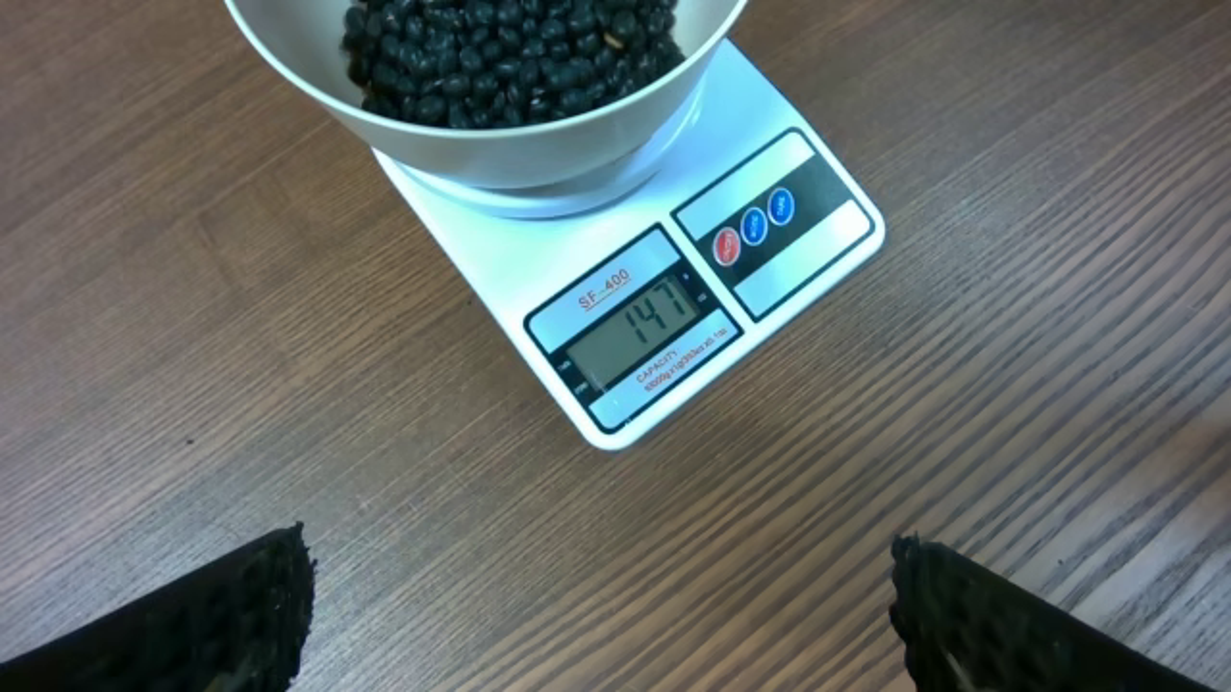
Q: To grasp the display located at (645, 333), what opening width is needed? I need it in centimeters. Digits only.
A: 2.0
Q: Range to the smooth plastic scale located at (504, 247)? I need it in centimeters. Digits only.
A: 24.4
Q: What is the true length of the display located at (645, 333), not its size in pixels? I need it in centimeters. Digits only.
A: 5.1
Q: What's the camera's distance to the display located at (645, 333)? I need it in centimeters. Digits only.
A: 24.1
Q: Tell me the distance from the viewpoint to the bench located at (195, 387). I need it in centimeters. Digits only.
A: 25.2
